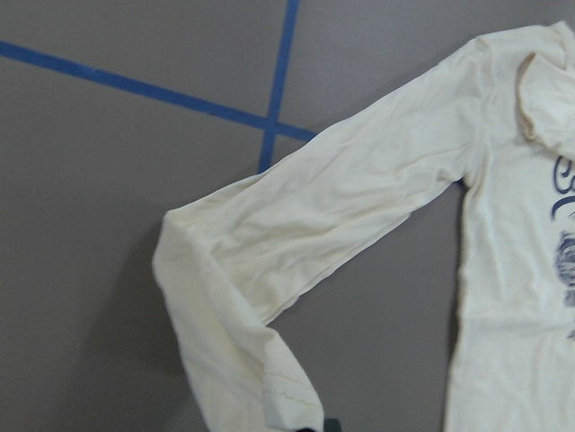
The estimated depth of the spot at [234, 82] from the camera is 0.342 m.
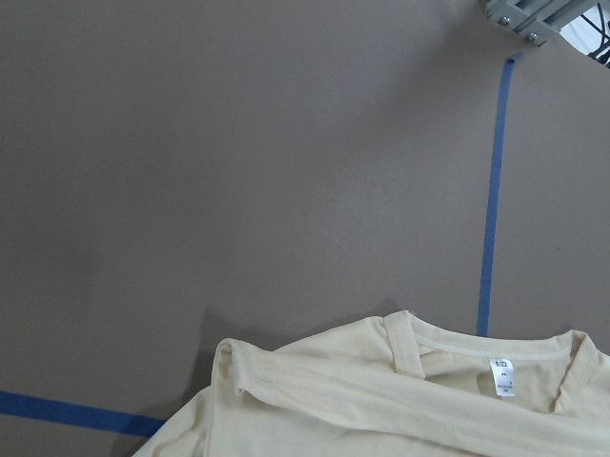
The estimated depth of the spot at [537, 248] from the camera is 0.366 m.
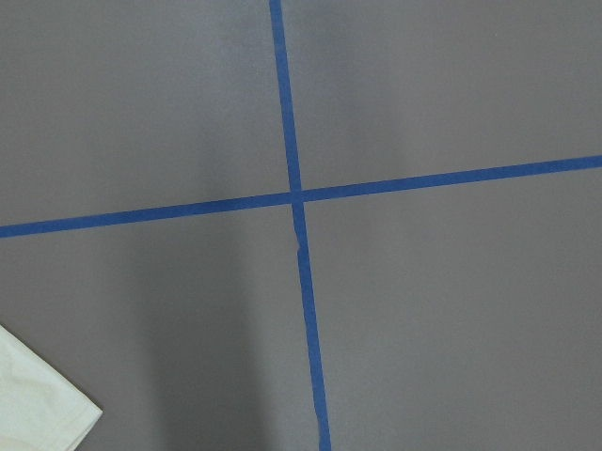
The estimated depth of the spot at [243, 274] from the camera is 0.366 m.
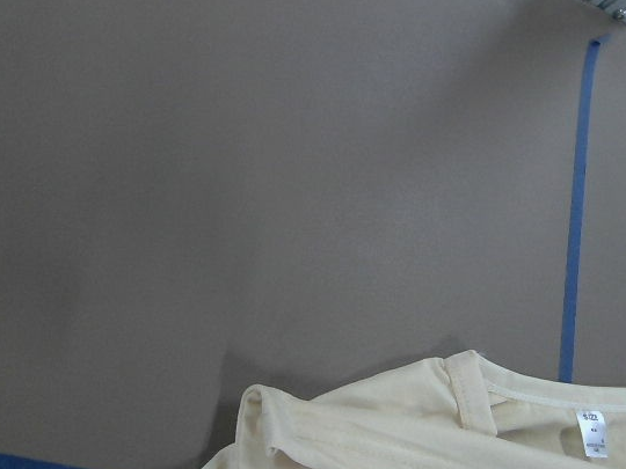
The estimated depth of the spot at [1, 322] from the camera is 0.226 m.
